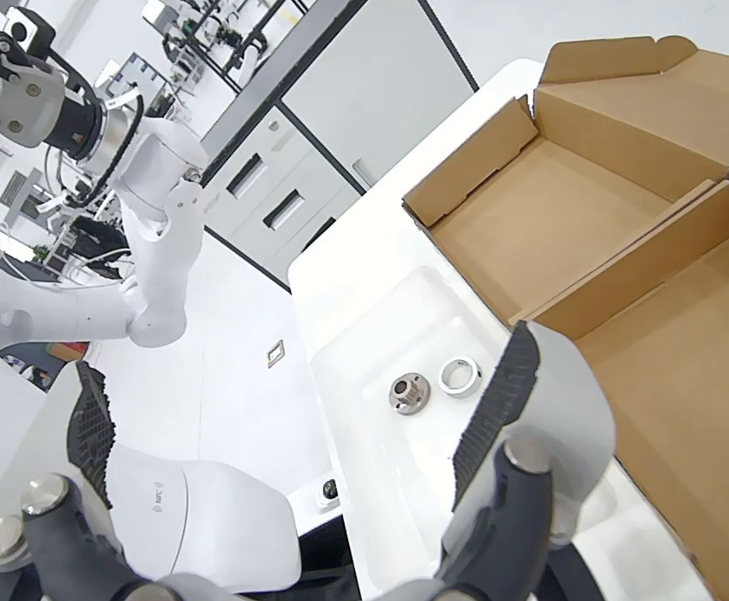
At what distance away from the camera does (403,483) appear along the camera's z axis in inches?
18.53

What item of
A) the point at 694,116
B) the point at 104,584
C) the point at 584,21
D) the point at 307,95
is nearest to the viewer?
the point at 104,584

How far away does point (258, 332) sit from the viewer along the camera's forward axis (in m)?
2.509

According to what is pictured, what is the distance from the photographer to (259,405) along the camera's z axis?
6.905 feet

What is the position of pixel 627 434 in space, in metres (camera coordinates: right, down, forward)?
(0.223, 0.116, 0.367)

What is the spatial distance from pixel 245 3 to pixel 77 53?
248.7 centimetres

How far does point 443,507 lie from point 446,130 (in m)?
0.669

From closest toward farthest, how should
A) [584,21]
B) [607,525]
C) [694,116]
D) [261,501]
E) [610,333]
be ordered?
1. [607,525]
2. [610,333]
3. [694,116]
4. [261,501]
5. [584,21]

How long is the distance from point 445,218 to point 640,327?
0.337m

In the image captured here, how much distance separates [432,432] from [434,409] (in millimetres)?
28

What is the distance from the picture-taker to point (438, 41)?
3.309 feet

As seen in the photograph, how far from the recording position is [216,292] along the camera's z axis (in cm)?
333.3

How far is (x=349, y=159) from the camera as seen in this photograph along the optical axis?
108.5 centimetres

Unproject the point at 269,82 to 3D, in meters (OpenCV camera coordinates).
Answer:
(-0.239, -0.521, 1.007)

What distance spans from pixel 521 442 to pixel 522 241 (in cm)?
52.3

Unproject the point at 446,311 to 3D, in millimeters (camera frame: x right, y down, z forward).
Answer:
(101, 17, 573)

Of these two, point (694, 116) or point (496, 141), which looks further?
point (496, 141)

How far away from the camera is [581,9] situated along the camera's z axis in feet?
6.550

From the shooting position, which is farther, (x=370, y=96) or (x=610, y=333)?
(x=370, y=96)

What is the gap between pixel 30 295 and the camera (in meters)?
0.499

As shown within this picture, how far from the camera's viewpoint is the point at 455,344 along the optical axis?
537mm

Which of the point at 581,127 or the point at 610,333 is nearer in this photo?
the point at 610,333

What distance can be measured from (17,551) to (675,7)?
7.427 ft
